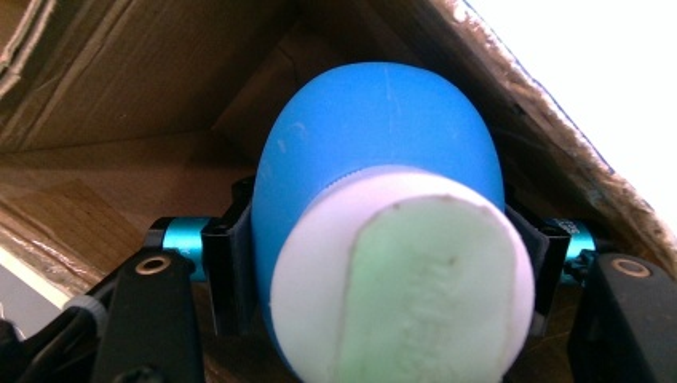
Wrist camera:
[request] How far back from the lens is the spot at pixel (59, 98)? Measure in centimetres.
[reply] It's roughly 8 centimetres from the lens.
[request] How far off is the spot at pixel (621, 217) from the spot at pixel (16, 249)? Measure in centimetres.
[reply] Estimated: 13 centimetres.
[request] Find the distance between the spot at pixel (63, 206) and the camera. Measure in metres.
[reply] Roughly 0.09 metres.
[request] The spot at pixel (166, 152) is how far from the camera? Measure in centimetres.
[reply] 15 centimetres.
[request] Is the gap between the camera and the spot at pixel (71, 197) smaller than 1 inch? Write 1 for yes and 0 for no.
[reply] 0
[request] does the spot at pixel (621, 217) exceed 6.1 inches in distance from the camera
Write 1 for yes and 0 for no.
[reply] 0
